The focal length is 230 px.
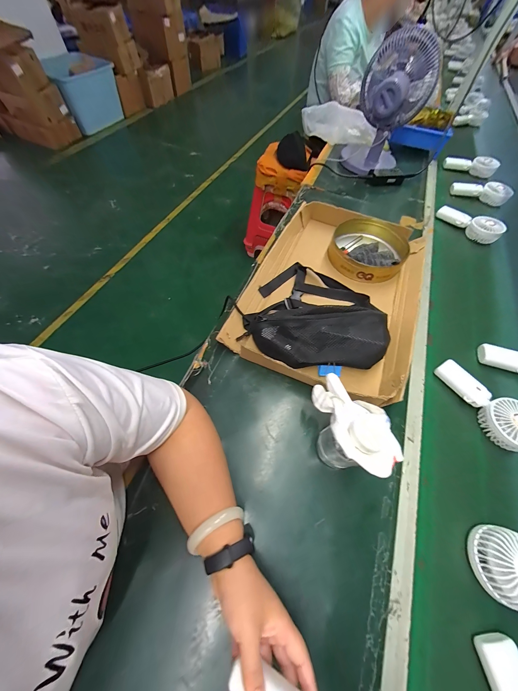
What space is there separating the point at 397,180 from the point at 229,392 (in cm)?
92.1

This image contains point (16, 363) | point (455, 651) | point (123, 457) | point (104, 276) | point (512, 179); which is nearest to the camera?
point (16, 363)

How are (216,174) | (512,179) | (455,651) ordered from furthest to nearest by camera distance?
(216,174) > (512,179) > (455,651)

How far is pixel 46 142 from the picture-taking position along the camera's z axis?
170.7 centimetres

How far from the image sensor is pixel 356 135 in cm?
89.6

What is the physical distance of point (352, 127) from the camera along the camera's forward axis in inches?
35.55

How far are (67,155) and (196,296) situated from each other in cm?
151.3

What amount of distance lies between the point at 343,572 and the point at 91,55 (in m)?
2.993

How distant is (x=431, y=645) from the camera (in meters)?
0.309

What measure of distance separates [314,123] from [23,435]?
133.5cm

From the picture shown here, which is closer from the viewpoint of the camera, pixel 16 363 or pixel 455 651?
pixel 16 363

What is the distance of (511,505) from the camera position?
37.1cm

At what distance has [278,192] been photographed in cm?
121.8

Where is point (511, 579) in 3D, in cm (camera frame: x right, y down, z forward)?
(32.3, 29.9, 29.9)

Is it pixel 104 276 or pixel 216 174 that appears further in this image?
pixel 216 174

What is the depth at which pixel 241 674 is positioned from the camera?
231mm

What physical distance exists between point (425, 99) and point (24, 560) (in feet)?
4.245

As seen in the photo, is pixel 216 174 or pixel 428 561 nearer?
pixel 428 561

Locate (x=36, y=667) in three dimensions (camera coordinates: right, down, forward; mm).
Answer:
(-163, 235, 171)

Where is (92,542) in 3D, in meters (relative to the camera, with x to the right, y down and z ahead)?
(-0.146, 0.173, 0.206)

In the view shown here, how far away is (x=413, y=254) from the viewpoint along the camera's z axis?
604 mm

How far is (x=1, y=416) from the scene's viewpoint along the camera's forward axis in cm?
14.7

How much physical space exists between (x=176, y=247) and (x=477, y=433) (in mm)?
1708
